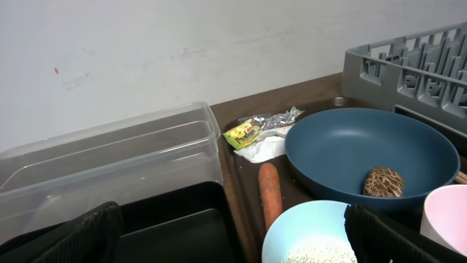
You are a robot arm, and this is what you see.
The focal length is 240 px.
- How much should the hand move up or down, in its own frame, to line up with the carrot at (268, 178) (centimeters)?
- In gripper coordinates, the vertical correction needed to align with the carrot at (268, 178) is 12.2 cm down.
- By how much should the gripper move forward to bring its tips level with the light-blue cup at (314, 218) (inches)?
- Around 4.3 in to go.
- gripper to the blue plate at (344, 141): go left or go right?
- The answer is right.
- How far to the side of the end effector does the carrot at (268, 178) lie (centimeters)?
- 4.4 cm to the right.
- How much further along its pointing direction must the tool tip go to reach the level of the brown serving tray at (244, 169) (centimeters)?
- It's 24.3 cm.
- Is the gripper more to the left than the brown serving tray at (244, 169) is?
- yep
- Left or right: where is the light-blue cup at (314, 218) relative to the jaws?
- Hmm, right.
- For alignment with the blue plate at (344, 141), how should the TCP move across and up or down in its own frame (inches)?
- Aligning the claw with the blue plate at (344, 141) in gripper coordinates takes 7.0 in to the right and 4.4 in down.
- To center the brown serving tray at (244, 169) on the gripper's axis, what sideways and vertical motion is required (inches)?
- It's 0.6 in to the right and 5.8 in down.
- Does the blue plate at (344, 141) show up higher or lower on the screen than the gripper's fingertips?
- The blue plate at (344, 141) is higher in the image.
